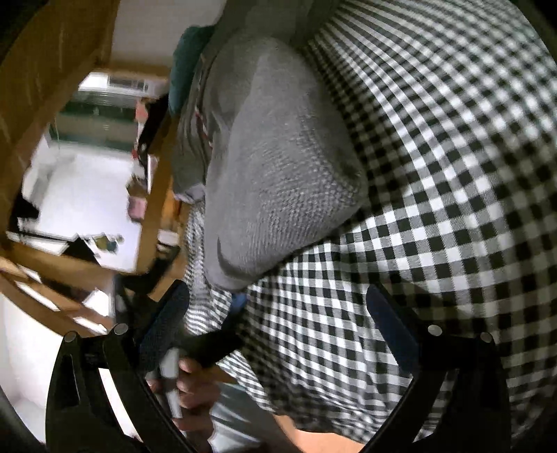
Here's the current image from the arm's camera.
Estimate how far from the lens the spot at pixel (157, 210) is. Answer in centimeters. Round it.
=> 74 cm
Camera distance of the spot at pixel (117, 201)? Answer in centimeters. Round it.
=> 165 cm
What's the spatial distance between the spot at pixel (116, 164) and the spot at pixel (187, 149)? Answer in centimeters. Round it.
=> 173 cm
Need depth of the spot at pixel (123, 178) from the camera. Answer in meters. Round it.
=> 1.71 m
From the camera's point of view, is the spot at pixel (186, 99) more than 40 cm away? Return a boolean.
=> true
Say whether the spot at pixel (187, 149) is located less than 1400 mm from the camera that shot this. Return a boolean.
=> true
